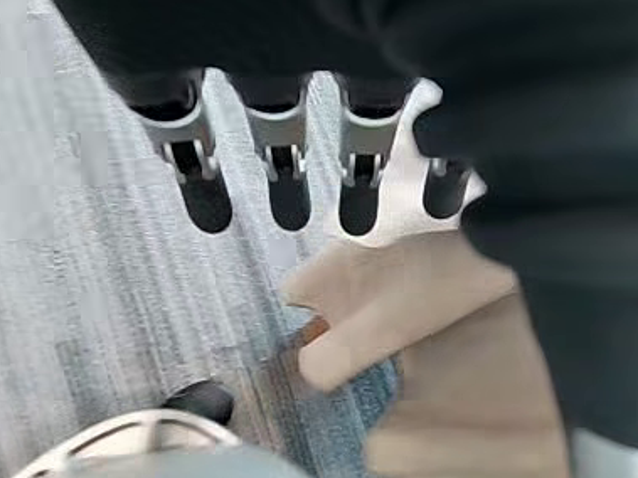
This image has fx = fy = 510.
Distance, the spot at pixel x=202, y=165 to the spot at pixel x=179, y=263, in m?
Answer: 0.47 metres
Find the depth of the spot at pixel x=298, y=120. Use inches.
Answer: 6 inches
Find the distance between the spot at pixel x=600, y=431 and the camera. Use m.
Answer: 0.06 metres
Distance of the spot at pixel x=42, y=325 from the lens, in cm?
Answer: 54 centimetres
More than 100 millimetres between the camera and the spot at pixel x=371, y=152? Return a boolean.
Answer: true
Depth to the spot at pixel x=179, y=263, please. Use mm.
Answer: 593 millimetres
